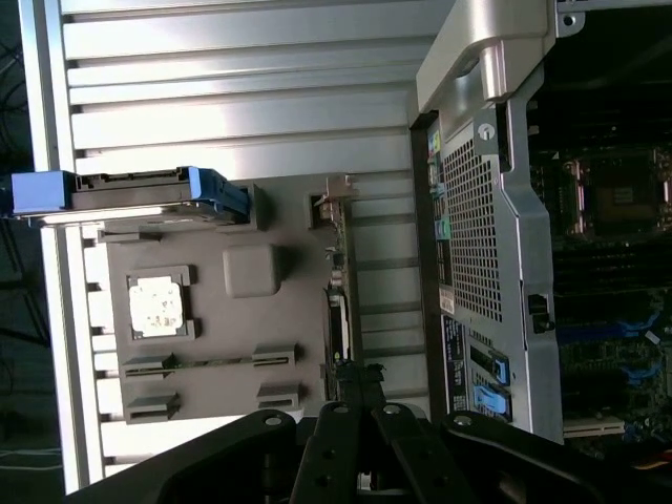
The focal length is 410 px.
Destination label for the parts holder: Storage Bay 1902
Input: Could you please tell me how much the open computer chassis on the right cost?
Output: I'm afraid the photo can't tell me how much the chassis cost.
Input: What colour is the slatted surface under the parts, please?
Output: The slatted surface is silver.
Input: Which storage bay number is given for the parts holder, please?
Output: Storage Bay 1902
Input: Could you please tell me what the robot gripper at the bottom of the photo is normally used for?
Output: It is normally used for grasping and moving objects.
Input: What is the distance between the camera and the open case located at x=482, y=253?
Output: 252 millimeters.
